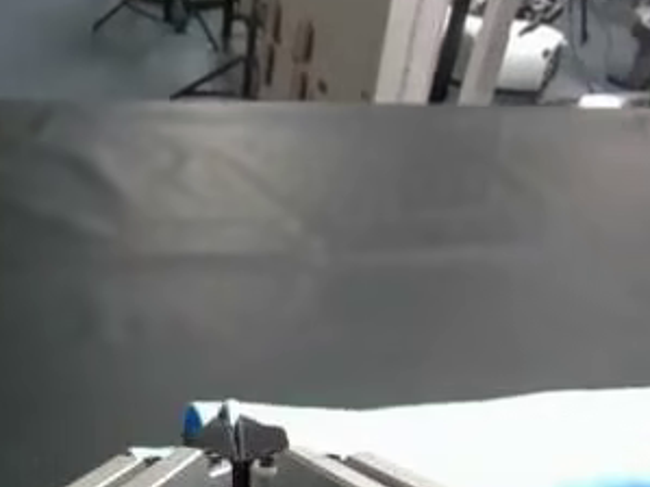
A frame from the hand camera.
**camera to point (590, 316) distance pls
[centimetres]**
37.8 centimetres

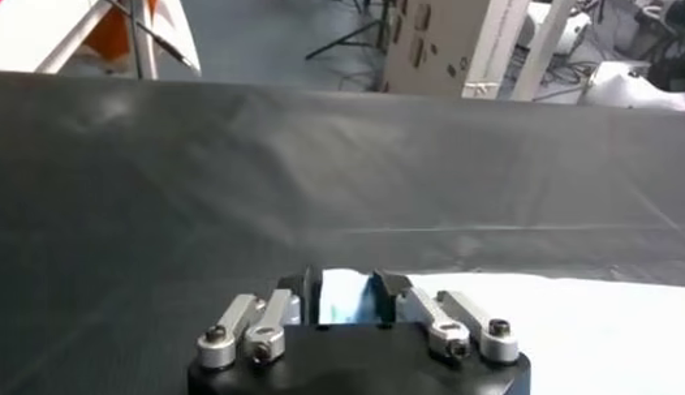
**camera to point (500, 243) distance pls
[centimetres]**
27.3 centimetres

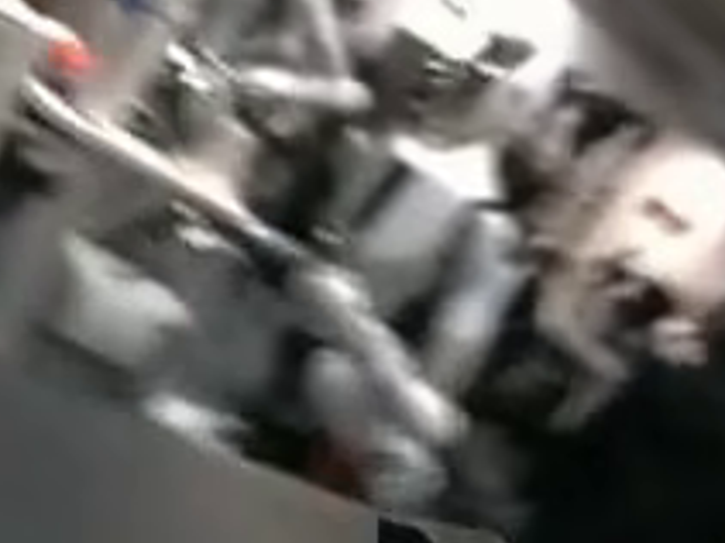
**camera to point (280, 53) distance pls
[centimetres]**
298.9 centimetres

